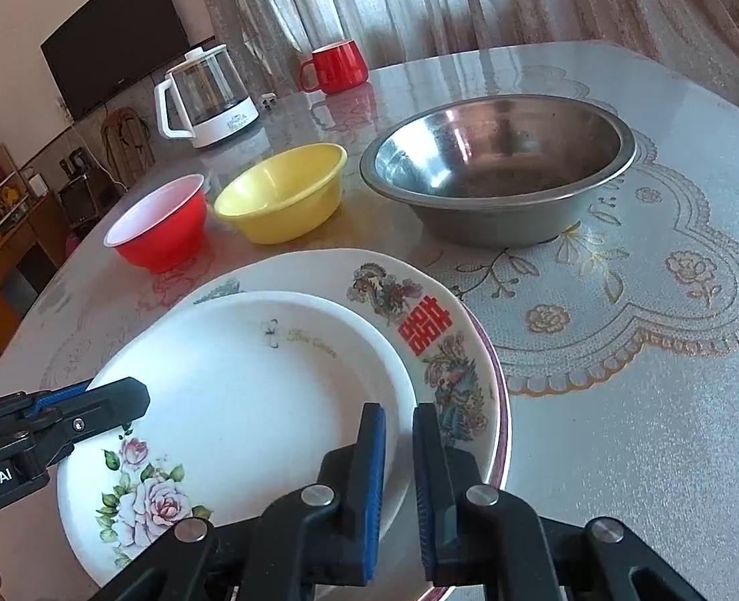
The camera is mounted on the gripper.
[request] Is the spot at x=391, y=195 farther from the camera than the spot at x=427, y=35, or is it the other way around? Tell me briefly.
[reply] The spot at x=427, y=35, by depth.
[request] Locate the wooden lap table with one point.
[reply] I don't see a wooden lap table.
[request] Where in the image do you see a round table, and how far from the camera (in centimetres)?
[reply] x=706, y=373, 13.5 centimeters
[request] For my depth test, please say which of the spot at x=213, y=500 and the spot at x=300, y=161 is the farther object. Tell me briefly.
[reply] The spot at x=300, y=161 is more distant.
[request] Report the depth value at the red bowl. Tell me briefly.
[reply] Approximately 31.4 centimeters.
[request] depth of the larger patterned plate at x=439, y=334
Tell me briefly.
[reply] 15.4 centimeters, roughly.
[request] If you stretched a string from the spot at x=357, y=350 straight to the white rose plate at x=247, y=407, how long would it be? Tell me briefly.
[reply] Around 6.0 centimeters, point to point.
